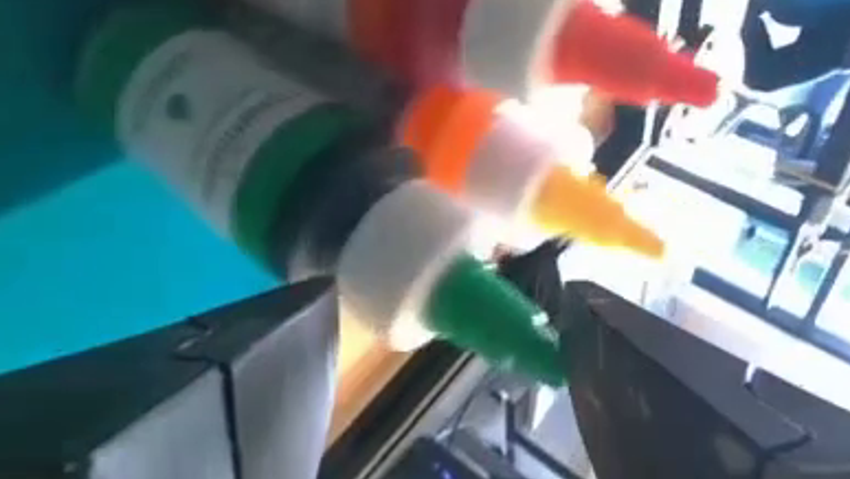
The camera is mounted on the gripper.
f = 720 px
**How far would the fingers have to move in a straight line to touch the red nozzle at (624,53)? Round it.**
It's 5 centimetres.

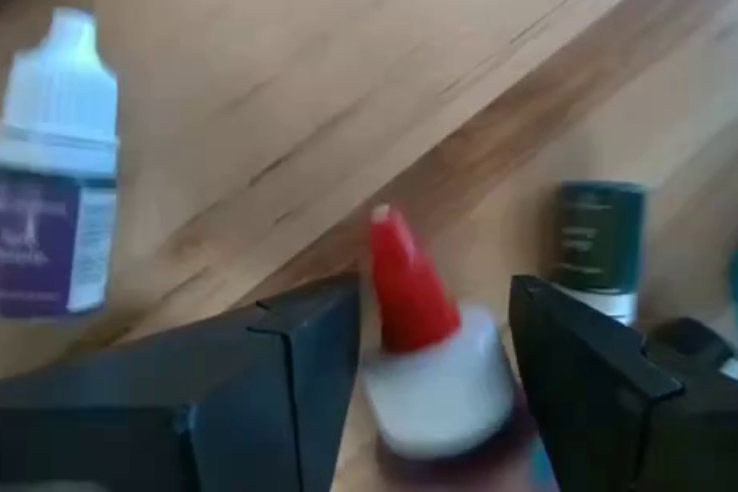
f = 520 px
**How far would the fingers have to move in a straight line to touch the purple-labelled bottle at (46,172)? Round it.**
It's 8 centimetres.

